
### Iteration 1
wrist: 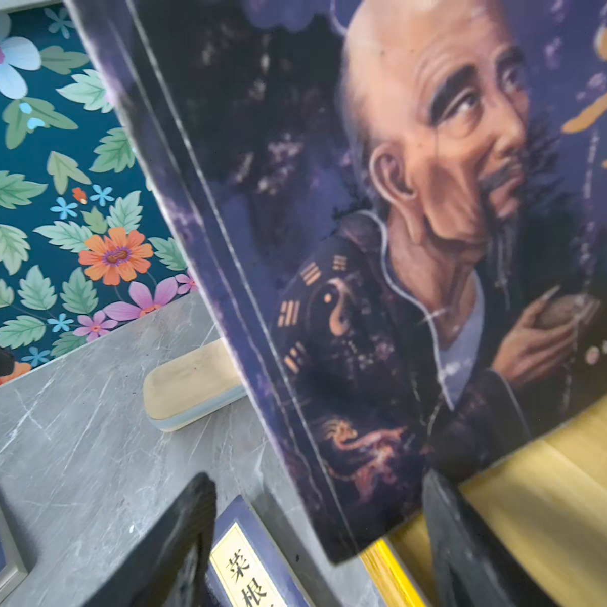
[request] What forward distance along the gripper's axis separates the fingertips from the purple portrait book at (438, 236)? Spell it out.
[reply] two centimetres
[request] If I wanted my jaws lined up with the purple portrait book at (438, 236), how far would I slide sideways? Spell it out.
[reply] three centimetres to the right

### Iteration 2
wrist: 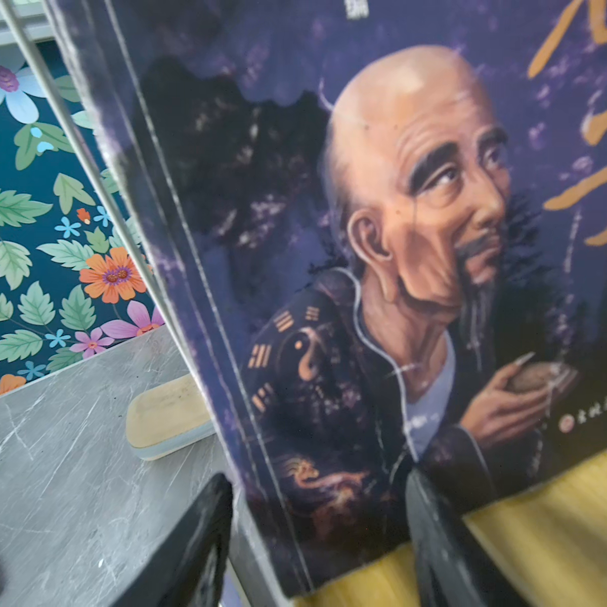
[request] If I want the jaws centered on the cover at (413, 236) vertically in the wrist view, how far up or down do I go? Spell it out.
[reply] six centimetres up
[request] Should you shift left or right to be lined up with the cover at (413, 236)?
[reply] right

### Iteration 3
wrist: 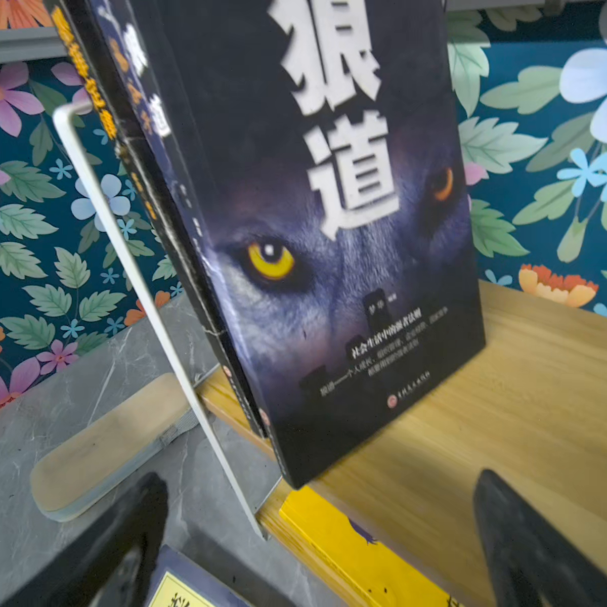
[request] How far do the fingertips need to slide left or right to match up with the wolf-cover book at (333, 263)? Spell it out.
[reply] one centimetre to the right

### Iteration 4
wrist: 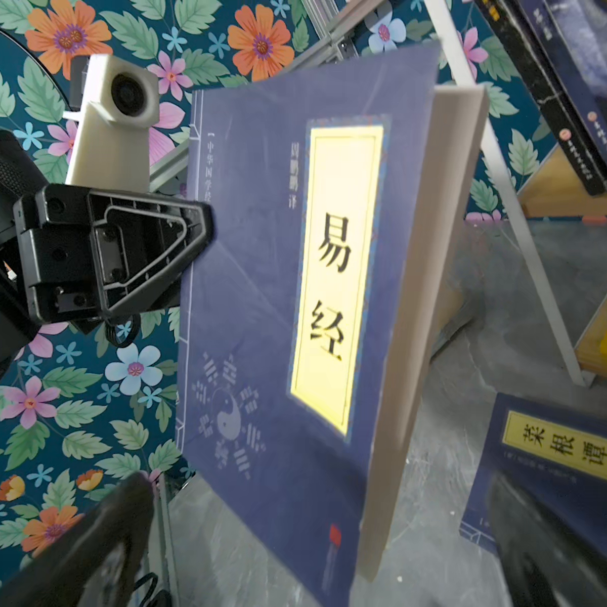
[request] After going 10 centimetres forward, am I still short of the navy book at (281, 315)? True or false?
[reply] false
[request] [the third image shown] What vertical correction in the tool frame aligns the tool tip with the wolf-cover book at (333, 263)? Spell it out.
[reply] three centimetres up
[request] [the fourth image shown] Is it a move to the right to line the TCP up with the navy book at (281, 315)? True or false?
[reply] false
